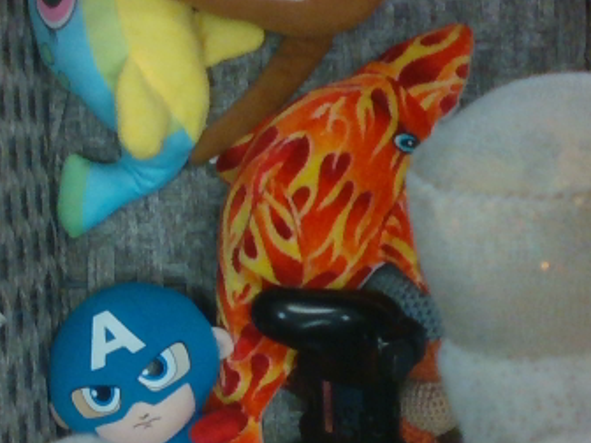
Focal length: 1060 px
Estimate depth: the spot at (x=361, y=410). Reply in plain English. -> 59.2 centimeters, roughly.
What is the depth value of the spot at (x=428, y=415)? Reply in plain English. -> It's about 60.2 centimeters away.
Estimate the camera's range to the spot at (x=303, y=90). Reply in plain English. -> 69.6 centimeters from the camera.
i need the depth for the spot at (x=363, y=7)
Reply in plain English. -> The depth is 63.5 centimeters.
